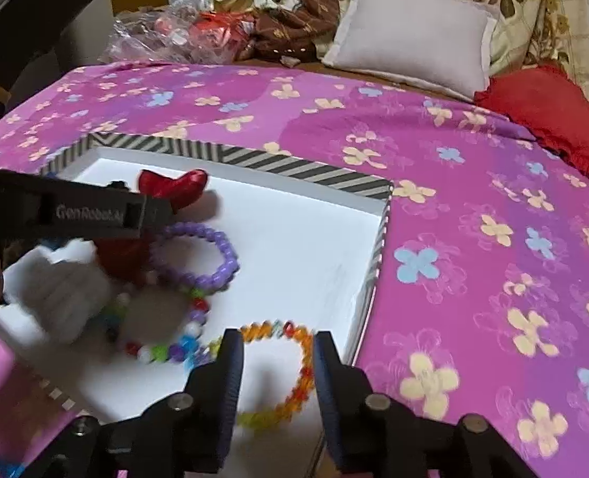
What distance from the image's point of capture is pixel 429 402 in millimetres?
155

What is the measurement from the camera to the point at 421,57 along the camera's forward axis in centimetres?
63.3

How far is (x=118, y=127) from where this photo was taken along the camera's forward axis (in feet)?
1.32

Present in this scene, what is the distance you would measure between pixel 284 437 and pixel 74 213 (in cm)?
13.7

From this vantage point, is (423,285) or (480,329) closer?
(480,329)

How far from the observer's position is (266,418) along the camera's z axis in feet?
0.48

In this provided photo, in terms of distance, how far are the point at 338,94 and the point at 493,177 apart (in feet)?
0.83

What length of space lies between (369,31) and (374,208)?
658 millimetres

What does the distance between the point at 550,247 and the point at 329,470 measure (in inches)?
11.21

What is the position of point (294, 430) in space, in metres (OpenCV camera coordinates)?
(0.001, 0.096, 0.143)

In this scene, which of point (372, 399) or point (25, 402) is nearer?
point (372, 399)

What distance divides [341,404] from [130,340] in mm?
147

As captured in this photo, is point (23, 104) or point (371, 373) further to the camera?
point (23, 104)

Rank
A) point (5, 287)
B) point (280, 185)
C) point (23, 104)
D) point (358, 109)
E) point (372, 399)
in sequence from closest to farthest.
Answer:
point (372, 399) → point (5, 287) → point (280, 185) → point (358, 109) → point (23, 104)

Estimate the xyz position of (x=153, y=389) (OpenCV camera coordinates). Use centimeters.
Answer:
(-7.7, 8.3, 15.4)

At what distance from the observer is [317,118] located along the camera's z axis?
362mm

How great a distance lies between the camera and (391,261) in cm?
23.0

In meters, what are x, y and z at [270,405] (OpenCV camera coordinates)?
(-0.011, 0.086, 0.153)

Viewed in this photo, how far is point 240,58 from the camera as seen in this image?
0.75 meters

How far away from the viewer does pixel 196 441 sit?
6.4 centimetres

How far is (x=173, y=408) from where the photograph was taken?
0.231 ft

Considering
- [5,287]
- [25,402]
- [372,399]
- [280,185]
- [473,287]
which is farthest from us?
[280,185]

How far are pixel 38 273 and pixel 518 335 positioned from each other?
0.33m
